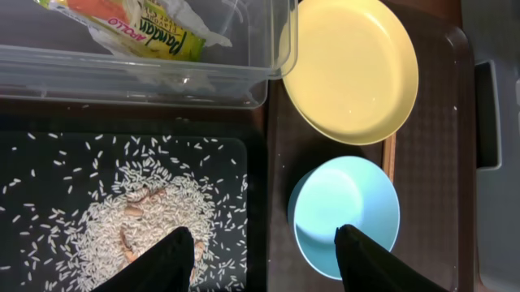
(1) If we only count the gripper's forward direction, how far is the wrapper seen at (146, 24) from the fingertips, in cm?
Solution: I'd say 17.0 centimetres.
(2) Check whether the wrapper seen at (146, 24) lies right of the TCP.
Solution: Nope
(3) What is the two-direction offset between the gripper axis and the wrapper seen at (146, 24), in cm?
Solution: It's 9.6 centimetres left and 6.7 centimetres up.
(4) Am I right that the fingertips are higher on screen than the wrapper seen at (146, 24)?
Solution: Nope.
